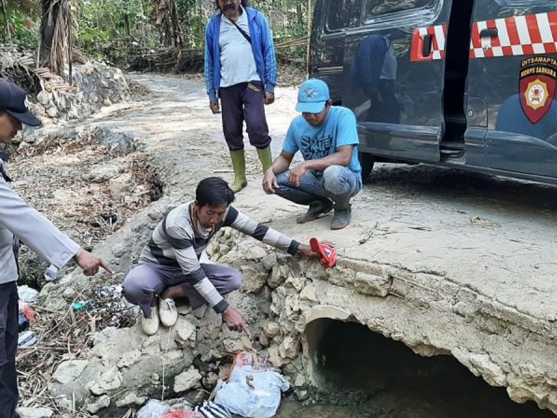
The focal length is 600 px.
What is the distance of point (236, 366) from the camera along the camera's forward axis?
378 cm

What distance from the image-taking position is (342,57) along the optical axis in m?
5.04

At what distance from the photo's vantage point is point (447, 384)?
408 centimetres

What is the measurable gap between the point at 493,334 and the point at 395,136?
6.73ft

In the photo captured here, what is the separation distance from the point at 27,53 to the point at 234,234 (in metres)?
8.78

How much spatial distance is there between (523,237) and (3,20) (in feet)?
39.6

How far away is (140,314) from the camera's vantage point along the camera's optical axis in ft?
12.8

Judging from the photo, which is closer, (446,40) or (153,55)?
(446,40)

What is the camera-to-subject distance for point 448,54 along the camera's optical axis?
4.33 meters

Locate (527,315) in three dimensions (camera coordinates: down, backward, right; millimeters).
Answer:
(481, -2760, 1128)

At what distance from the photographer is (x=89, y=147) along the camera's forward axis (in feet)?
29.4

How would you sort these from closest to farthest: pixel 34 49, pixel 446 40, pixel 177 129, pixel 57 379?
pixel 57 379, pixel 446 40, pixel 177 129, pixel 34 49

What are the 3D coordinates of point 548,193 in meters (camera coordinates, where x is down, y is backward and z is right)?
(-0.13, -5.00, 2.21)

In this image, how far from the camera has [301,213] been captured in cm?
473

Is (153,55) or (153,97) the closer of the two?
(153,97)

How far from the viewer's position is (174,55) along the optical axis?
1842 centimetres

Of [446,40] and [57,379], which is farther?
[446,40]

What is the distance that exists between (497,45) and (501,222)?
1170mm

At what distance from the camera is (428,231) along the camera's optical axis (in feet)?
12.8

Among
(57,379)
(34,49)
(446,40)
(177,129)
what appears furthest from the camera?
(34,49)

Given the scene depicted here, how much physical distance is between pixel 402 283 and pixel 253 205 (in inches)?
77.6

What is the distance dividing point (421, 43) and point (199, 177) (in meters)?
2.71

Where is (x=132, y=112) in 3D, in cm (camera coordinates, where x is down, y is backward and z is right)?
(-181, -1112, -275)
